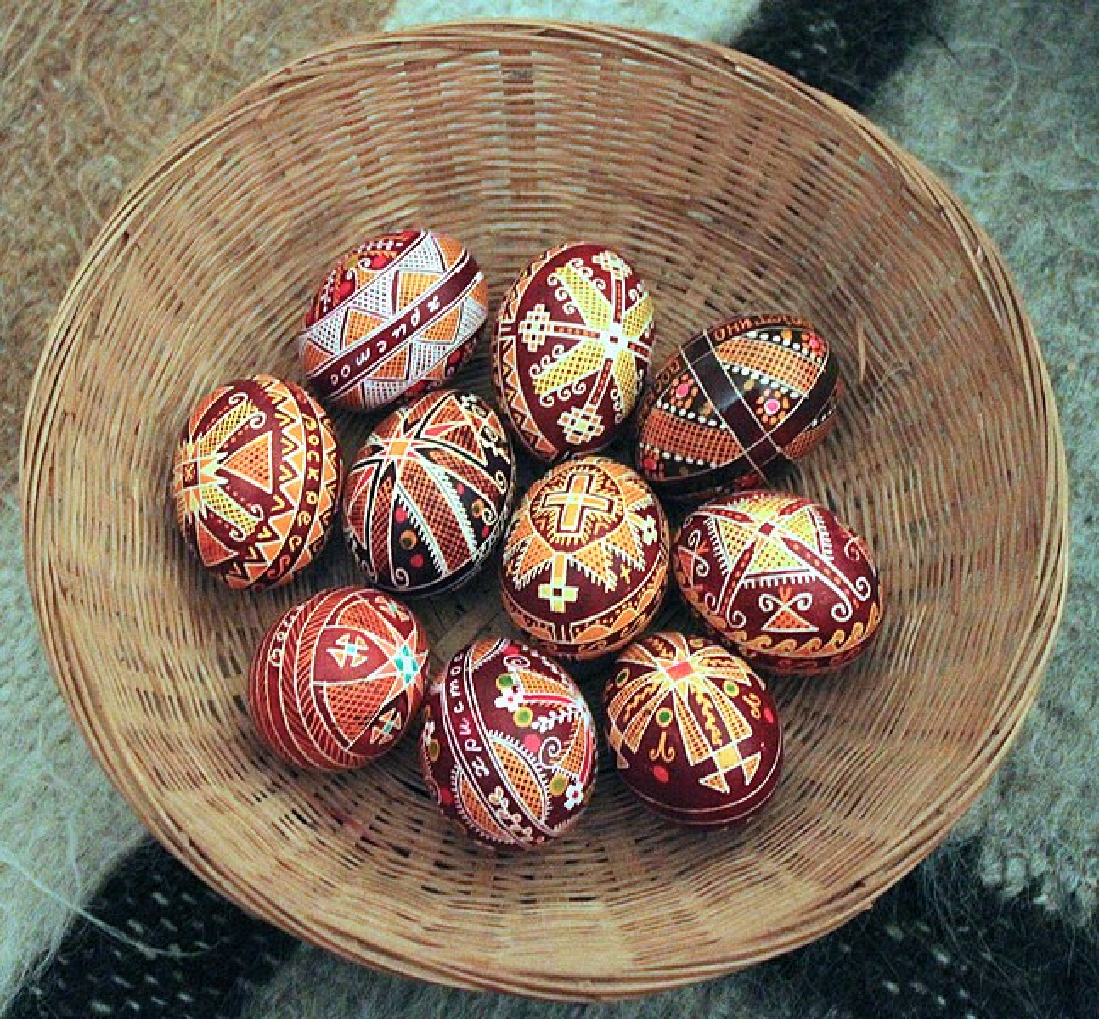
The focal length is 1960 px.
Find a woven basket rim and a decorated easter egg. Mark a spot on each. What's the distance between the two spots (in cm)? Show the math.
Woven basket rim: at (700, 61), depth ≈ 53.7 cm
Decorated easter egg: at (571, 349), depth ≈ 52.0 cm
Difference across the image ≈ 8.7 cm
Depth difference = 53.7 - 52.0 = 1.7 cm
Total distance = sqrt(difference across the image^2 + depth difference^2) = sqrt(8.7^2 + 1.7^2) = 8.9 cm
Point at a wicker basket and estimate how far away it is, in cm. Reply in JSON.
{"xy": [702, 252], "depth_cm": 57.5}
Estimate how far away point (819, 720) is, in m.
0.54
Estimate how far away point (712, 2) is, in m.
0.64
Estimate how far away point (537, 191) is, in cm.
57.3
